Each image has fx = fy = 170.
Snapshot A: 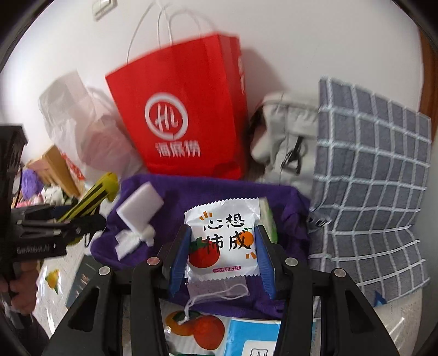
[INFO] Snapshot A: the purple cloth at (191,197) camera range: 32.0cm
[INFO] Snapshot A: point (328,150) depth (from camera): 16.8cm
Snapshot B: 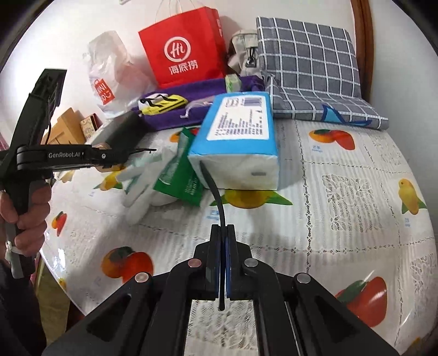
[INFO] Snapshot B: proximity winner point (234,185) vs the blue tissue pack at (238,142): the blue tissue pack at (238,142)
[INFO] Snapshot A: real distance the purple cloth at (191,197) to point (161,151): 10.9cm
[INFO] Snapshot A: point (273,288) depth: 6.2cm
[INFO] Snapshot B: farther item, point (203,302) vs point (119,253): point (119,253)
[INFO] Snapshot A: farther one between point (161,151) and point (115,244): point (161,151)
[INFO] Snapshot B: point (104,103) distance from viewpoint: 44.1cm
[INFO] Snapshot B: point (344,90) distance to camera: 28.8cm
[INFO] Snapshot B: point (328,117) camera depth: 24.2cm
